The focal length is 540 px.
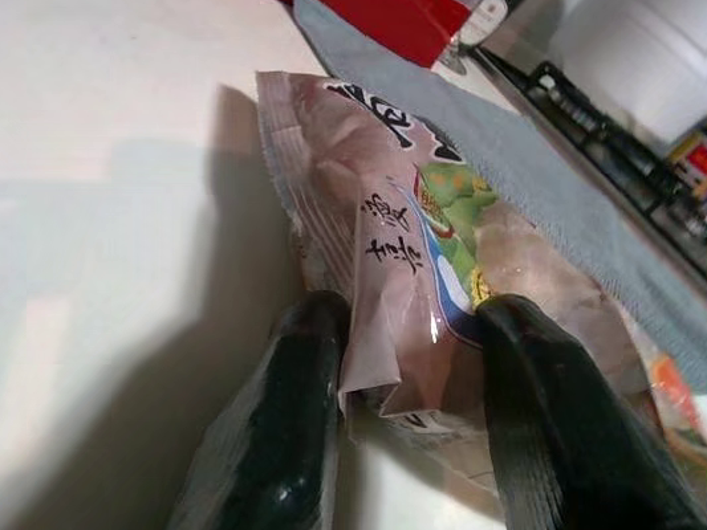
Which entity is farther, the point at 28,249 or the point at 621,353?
the point at 621,353

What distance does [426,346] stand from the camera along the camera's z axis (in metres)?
0.093

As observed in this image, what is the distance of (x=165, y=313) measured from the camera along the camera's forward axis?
0.342 ft

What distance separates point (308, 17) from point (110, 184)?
0.222 metres

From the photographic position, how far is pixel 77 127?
12.8 cm

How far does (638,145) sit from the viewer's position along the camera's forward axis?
59.2 cm

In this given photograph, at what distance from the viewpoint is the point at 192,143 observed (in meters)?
0.149

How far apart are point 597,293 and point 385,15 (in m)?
0.261

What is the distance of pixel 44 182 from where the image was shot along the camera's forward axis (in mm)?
110

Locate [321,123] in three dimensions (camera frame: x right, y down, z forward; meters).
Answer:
(-0.009, -0.039, 0.151)

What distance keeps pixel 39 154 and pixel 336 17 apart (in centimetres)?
25.0

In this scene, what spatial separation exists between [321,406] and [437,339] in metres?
0.032

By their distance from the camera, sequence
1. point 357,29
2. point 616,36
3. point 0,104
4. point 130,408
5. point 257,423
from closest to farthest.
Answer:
1. point 257,423
2. point 130,408
3. point 0,104
4. point 357,29
5. point 616,36

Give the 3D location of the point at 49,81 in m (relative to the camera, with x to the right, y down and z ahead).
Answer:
(-0.075, -0.045, 0.134)

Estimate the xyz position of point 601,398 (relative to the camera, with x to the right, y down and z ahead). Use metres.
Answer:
(0.031, 0.017, 0.067)

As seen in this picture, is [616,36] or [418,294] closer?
[418,294]

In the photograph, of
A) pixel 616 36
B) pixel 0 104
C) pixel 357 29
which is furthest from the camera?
pixel 616 36

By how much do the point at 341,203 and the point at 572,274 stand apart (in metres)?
0.071

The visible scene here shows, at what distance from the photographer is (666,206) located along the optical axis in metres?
0.547

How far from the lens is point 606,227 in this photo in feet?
1.237

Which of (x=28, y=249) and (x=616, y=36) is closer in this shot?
(x=28, y=249)

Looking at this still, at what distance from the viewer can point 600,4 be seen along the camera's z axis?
0.537 m

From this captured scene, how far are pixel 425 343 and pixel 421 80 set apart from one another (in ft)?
0.986
